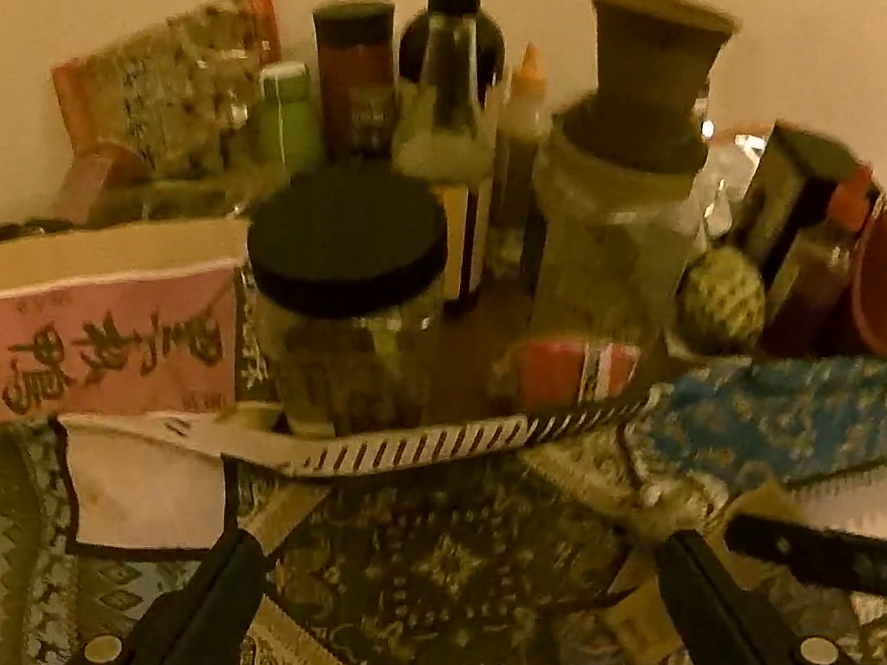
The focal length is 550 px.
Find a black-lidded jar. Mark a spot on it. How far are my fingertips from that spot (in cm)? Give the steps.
Where the fingertips would meet: pixel (458, 533), depth: about 13.1 cm
Black-lidded jar: pixel (348, 247), depth: about 20.6 cm
Forward = object depth - fingertip depth = 20.6 - 13.1 = 7.5 cm
Right of the fingertips: about -4.3 cm
Down from the fingertips: about -9.0 cm
Straight-line distance = sqrt(forward^2 + right^2 + down^2) = sqrt(7.5^2 + (-4.3)^2 + (-9.0)^2) = 12.5 cm
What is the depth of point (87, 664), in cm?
6.3
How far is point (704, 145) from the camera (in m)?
0.270
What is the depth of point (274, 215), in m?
0.217
